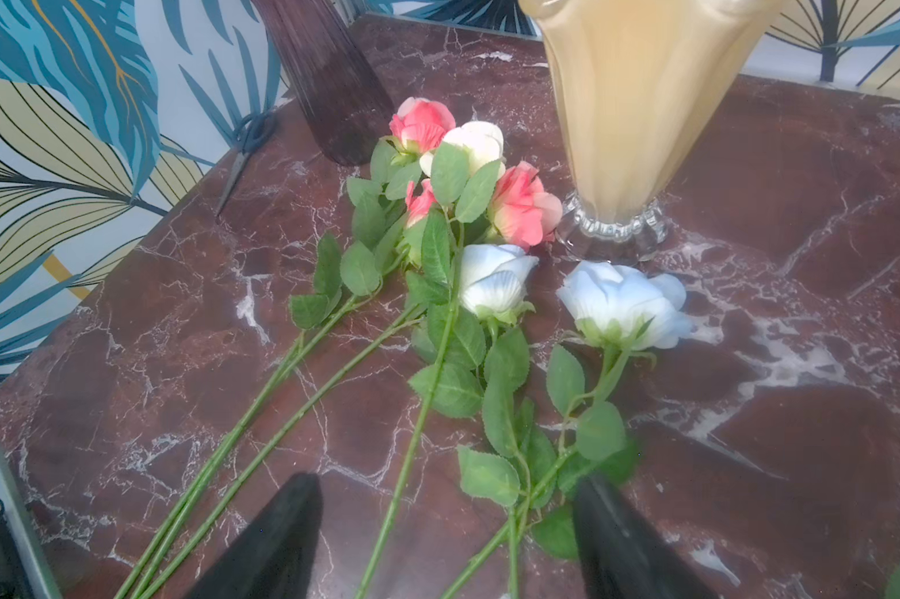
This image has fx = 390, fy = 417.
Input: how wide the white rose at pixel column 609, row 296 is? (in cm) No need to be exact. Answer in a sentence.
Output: The white rose at pixel column 609, row 296 measures 5 cm across.
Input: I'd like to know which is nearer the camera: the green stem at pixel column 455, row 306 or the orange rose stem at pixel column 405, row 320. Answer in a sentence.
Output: Looking at the green stem at pixel column 455, row 306 and the orange rose stem at pixel column 405, row 320, the camera sits closer to the green stem.
